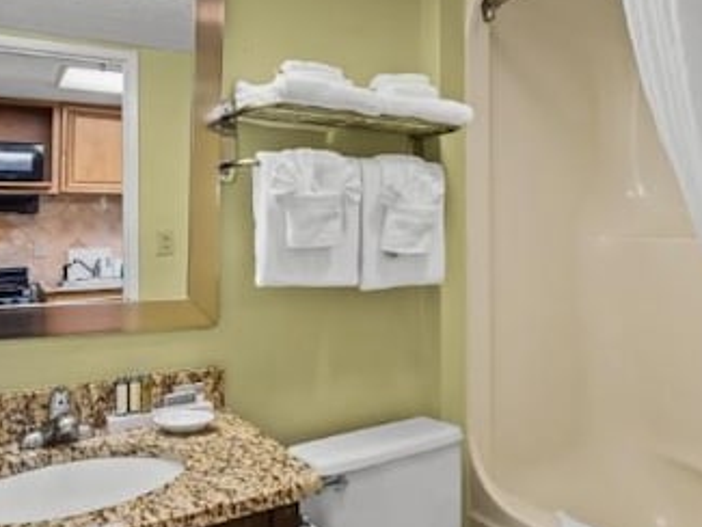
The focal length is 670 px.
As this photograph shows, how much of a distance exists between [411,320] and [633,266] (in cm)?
90

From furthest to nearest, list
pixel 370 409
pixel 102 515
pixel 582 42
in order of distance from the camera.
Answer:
pixel 582 42 > pixel 370 409 > pixel 102 515

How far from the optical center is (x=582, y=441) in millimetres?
2445

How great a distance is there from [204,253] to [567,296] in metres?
1.36

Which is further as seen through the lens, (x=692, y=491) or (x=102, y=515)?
(x=692, y=491)

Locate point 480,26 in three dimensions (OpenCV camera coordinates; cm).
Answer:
(43, -77, 214)

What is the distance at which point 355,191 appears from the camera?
1.83 meters

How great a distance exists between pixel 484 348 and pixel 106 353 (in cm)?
115

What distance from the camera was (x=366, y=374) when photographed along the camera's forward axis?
206cm

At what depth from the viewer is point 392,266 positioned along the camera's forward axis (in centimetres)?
189

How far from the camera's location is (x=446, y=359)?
2135 mm

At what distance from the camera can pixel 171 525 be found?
114cm

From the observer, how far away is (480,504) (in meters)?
2.09

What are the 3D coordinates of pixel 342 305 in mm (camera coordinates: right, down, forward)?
(-23, 127, 2014)

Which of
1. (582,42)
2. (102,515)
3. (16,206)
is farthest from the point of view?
(582,42)

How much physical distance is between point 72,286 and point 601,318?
1.82 m

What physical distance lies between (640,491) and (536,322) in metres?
0.71

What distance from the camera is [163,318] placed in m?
1.72

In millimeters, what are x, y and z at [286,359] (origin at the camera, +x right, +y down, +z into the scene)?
(-182, 275, 1920)

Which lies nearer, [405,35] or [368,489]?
[368,489]

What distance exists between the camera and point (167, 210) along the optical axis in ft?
5.73

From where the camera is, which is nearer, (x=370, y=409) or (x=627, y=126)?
(x=370, y=409)

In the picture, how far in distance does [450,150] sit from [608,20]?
0.94m
